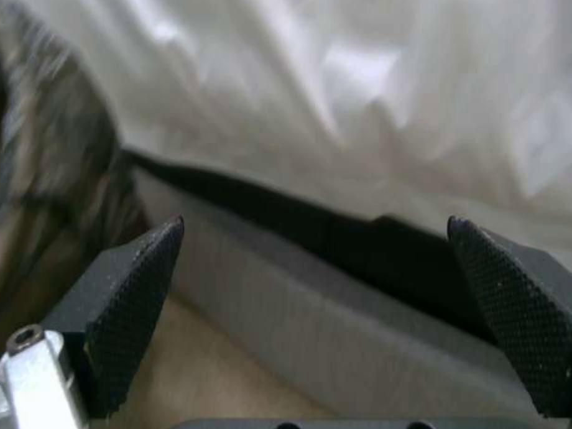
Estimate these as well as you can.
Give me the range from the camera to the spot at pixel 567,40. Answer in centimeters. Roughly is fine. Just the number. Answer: 18
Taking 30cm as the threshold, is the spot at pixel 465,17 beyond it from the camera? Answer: no
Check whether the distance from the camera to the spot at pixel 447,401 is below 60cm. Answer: yes
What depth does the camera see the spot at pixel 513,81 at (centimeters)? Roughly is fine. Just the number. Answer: 19
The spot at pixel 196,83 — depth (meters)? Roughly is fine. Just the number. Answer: 0.24
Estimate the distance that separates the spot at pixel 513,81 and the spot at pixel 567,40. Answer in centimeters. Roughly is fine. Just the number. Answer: 3
